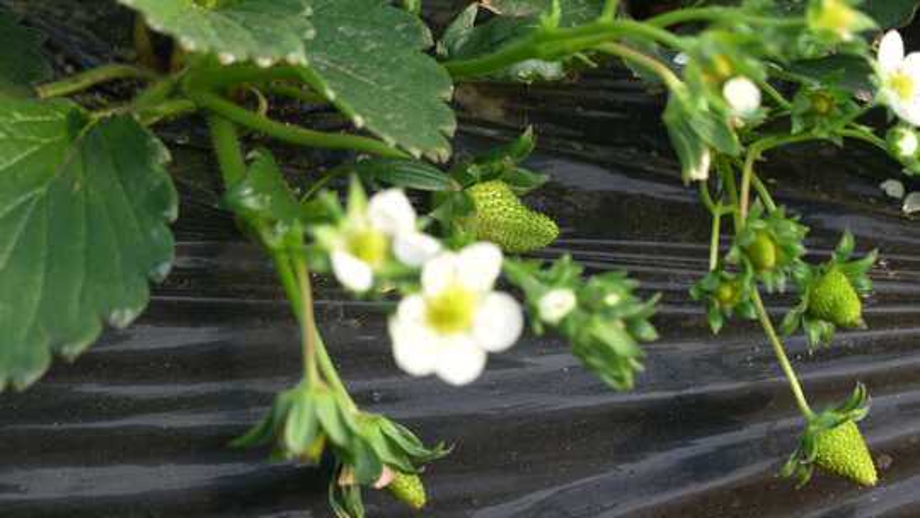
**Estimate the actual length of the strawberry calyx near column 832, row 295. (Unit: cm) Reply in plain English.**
The actual length of the strawberry calyx near column 832, row 295 is close to 3 cm.

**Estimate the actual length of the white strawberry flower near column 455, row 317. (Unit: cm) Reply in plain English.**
The actual length of the white strawberry flower near column 455, row 317 is close to 3 cm.

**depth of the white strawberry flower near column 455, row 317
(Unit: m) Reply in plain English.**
The camera is separated from the white strawberry flower near column 455, row 317 by 0.35 m.

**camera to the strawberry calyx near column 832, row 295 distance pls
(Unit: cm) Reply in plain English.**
In camera coordinates, the strawberry calyx near column 832, row 295 has a depth of 43 cm.

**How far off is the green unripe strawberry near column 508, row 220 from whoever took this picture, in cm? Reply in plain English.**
The z-distance from the camera to the green unripe strawberry near column 508, row 220 is 44 cm.

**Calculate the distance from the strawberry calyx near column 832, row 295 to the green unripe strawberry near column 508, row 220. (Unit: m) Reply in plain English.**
A string stretched from the strawberry calyx near column 832, row 295 to the green unripe strawberry near column 508, row 220 would measure 0.08 m.

